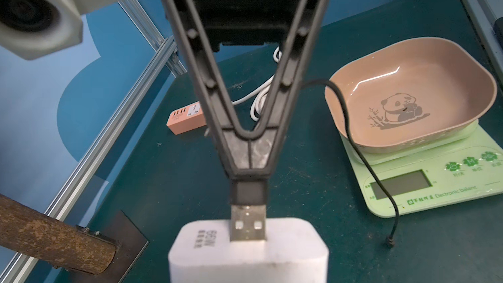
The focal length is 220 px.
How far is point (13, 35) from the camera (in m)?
0.08
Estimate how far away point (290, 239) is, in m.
0.07
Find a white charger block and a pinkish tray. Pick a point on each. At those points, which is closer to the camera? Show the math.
White charger block: pixel (247, 278), depth ≈ 6.4 cm
Pinkish tray: pixel (410, 87), depth ≈ 27.8 cm
Comparison: 6.4 < 27.8
Closer to the camera: white charger block
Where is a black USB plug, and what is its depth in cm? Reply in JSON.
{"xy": [247, 197], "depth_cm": 7.2}
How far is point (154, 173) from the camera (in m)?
0.48
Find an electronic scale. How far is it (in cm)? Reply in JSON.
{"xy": [473, 181], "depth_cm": 21.4}
